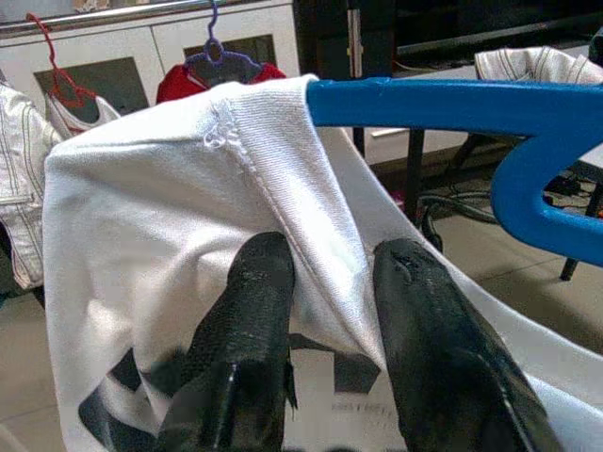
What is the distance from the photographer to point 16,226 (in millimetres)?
539

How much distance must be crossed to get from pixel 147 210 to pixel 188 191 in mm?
17

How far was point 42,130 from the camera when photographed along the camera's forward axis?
50.8 cm

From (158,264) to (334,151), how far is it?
6.4 cm

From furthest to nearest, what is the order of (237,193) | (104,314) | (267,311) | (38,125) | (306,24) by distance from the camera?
1. (306,24)
2. (38,125)
3. (104,314)
4. (237,193)
5. (267,311)

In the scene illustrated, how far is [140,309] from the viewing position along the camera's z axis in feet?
0.39

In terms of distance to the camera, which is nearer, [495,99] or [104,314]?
[495,99]

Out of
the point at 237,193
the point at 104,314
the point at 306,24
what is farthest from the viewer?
the point at 306,24

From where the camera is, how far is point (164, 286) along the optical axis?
114 millimetres

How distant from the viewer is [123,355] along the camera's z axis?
13.1 cm

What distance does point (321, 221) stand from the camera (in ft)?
0.29

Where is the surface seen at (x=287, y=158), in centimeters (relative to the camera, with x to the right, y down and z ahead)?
(-0.4, -1.5, 8.4)

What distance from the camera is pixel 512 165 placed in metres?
0.07

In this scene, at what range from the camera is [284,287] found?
0.08 meters

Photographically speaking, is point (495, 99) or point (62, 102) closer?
point (495, 99)

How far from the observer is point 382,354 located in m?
0.09

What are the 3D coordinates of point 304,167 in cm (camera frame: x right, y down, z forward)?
(0.0, -1.3, 8.5)

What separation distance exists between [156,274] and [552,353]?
0.12m

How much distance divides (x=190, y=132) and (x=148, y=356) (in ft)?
0.26

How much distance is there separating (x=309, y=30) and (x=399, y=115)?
1.06 metres

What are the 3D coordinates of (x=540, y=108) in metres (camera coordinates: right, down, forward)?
(0.041, -0.020, 0.066)

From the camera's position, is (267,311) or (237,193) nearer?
(267,311)

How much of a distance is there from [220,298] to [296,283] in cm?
2.7
